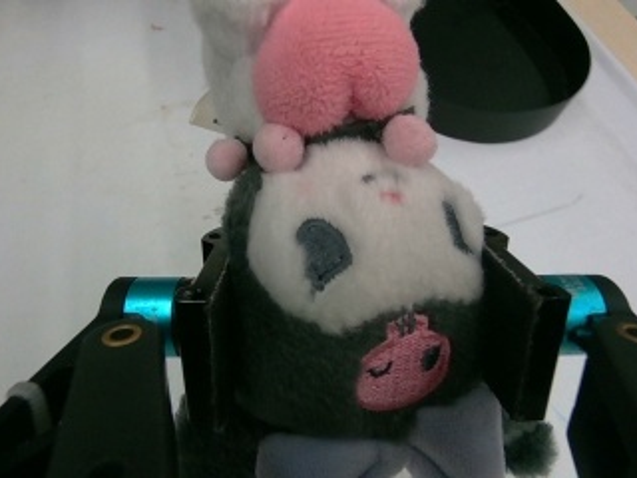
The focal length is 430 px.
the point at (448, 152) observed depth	0.302 m
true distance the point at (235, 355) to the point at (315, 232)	0.025 m
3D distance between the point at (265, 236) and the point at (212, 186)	0.226 m
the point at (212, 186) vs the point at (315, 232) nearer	the point at (315, 232)
